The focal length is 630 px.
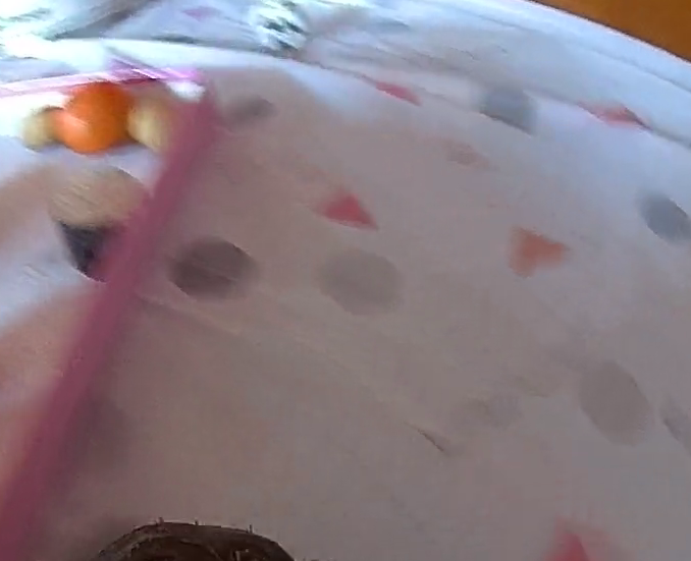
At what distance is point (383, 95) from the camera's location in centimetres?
31.8

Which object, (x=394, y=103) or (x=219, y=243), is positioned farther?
(x=394, y=103)

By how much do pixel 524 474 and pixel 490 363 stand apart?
0.043 meters

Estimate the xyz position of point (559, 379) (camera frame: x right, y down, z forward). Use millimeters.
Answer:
(77, 31, 213)

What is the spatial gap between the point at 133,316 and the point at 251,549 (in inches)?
5.24

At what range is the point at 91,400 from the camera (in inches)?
7.49

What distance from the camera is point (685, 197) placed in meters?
0.285

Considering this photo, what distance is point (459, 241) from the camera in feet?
0.846

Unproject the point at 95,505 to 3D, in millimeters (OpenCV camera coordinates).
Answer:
(-72, 66, 164)

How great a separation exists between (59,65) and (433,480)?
364mm

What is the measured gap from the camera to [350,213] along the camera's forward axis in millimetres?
265

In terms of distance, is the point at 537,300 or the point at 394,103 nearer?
the point at 537,300

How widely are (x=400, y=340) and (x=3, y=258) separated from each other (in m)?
0.166

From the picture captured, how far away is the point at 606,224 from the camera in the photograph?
274 mm

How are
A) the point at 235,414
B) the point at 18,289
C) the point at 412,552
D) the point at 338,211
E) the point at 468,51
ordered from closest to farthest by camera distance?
the point at 412,552 → the point at 235,414 → the point at 18,289 → the point at 338,211 → the point at 468,51

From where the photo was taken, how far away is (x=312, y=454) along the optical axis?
184mm

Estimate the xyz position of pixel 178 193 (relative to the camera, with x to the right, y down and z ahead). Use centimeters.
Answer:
(-6.9, -3.8, 26.1)

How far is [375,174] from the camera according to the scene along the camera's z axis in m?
0.286

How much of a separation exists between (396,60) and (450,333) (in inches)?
8.38

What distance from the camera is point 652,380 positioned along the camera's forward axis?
0.709 feet

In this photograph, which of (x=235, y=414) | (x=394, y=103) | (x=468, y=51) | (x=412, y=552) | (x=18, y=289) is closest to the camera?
(x=412, y=552)

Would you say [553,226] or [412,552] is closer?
[412,552]

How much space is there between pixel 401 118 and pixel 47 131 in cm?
17.8
